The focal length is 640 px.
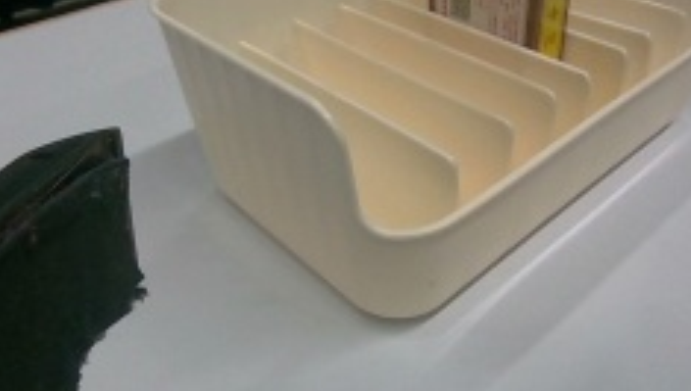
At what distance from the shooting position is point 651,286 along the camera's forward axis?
0.235 metres

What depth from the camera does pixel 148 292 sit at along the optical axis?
0.820ft

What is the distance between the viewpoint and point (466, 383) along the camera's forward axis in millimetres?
210

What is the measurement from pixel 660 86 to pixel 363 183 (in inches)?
5.39

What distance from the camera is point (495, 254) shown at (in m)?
0.236

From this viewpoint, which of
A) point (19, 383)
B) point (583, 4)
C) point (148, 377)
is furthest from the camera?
point (583, 4)

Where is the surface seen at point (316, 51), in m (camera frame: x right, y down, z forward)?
(-0.013, -0.064, 0.279)

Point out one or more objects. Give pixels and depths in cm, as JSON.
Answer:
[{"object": "cream slotted tray", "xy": [374, 236], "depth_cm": 19.2}]

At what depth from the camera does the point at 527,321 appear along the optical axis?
22.8 cm

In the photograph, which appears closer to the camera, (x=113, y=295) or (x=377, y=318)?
(x=113, y=295)

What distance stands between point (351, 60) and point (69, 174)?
0.647ft

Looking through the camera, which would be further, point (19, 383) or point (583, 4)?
point (583, 4)

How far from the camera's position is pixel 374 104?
260 millimetres

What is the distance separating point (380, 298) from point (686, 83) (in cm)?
18.6

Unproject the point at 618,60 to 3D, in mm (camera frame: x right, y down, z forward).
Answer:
(118, -58, 265)

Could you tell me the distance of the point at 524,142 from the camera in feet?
0.783

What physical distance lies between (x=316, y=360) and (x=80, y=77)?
0.260 metres

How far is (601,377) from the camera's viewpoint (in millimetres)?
208
